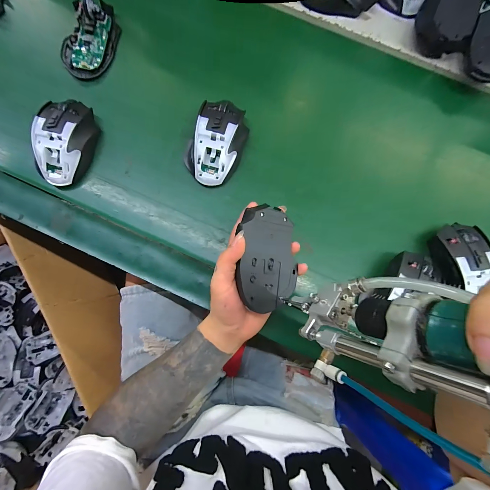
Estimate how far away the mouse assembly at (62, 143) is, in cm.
33.9
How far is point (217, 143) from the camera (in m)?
0.32
